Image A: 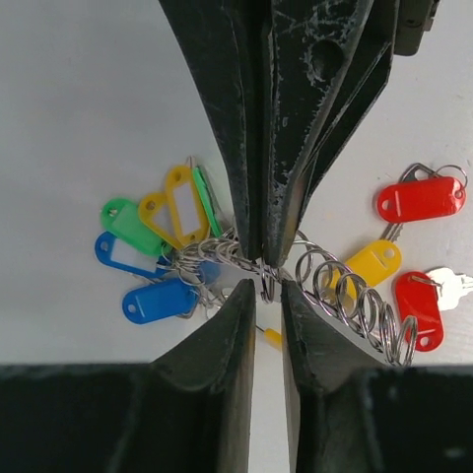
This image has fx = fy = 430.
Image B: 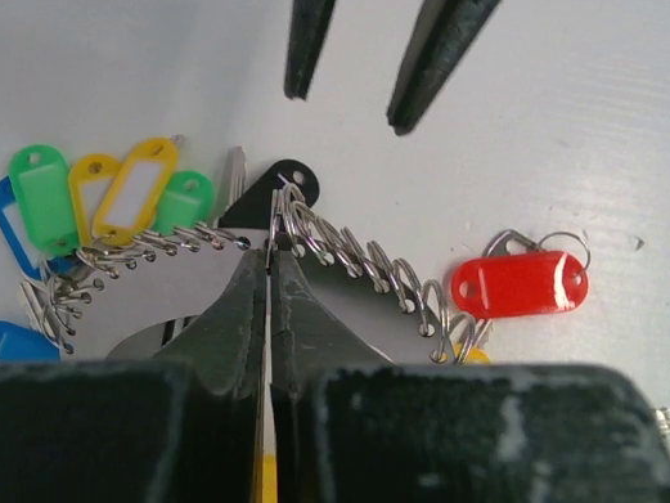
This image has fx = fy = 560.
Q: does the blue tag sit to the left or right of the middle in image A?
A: left
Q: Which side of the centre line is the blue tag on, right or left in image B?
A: left
